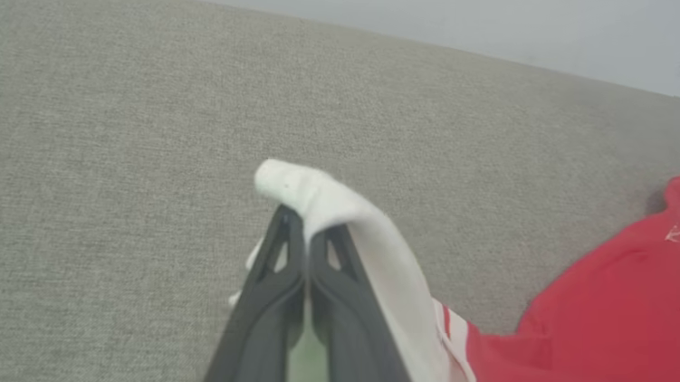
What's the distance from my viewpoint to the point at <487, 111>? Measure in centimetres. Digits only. 36.3
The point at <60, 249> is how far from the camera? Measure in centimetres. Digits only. 18.5
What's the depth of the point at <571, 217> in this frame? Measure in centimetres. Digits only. 29.3
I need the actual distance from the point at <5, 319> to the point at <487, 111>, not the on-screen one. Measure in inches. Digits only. 13.3
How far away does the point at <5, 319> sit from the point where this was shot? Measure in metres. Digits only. 0.161
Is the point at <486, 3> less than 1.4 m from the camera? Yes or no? Yes.
